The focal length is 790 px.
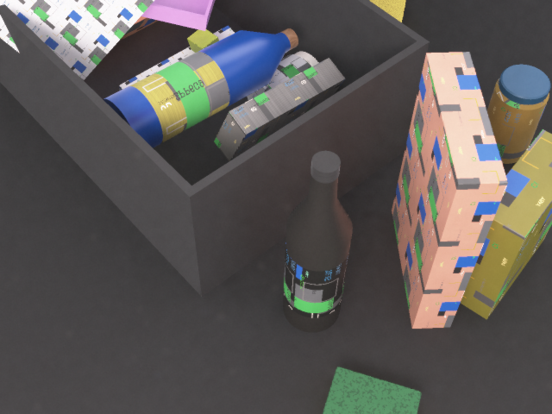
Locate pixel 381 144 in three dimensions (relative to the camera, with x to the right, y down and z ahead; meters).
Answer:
(0.154, -0.091, 1.144)

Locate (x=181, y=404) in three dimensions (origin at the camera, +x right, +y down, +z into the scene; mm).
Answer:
(-116, 243, 965)

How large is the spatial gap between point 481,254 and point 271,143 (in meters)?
0.29

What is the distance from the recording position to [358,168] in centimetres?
114.1

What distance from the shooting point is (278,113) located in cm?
106.0

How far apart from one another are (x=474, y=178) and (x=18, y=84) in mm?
748

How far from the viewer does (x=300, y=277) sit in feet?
3.04

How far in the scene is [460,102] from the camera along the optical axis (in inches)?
33.73

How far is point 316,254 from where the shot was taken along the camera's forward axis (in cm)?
87.9

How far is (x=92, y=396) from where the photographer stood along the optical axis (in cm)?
97.0

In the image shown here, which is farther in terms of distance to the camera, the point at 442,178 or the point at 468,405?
the point at 468,405

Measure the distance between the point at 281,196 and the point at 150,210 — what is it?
17.3 cm

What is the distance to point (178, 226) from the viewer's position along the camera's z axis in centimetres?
96.9

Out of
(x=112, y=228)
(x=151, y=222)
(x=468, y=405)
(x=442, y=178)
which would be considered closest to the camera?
(x=442, y=178)

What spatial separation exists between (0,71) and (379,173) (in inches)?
24.57

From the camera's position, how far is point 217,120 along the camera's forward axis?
124.8 cm

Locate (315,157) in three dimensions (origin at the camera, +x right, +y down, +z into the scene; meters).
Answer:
(0.041, -0.051, 0.812)

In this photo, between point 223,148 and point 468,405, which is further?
point 223,148

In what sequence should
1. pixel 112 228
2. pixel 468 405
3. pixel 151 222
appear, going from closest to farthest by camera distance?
pixel 468 405 < pixel 151 222 < pixel 112 228

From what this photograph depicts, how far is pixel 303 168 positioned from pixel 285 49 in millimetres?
235

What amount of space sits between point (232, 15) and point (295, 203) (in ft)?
1.53

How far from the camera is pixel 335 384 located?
3.119 ft
